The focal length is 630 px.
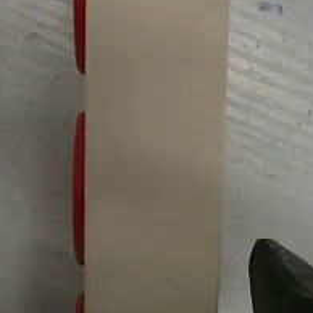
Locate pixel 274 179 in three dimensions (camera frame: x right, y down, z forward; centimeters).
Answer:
(3.3, 0.7, 17.7)

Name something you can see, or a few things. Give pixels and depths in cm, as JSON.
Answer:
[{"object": "beige strip", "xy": [160, 29], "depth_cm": 12.4}]

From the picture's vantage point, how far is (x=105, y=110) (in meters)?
0.12

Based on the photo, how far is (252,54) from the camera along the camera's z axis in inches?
6.79

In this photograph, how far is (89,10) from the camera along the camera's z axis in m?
0.12

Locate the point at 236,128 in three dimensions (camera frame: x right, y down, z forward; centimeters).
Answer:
(2.2, -0.8, 17.4)

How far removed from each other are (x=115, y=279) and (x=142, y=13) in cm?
5.4

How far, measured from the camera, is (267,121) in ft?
0.57

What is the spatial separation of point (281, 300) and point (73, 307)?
73 millimetres

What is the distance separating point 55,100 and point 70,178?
0.02 m

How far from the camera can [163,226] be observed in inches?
5.06

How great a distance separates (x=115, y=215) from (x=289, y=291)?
37 millimetres

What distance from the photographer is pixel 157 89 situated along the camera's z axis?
0.411 ft

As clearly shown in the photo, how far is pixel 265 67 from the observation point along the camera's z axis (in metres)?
0.17

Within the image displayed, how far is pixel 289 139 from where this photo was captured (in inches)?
6.95

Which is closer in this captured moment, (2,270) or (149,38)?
(149,38)
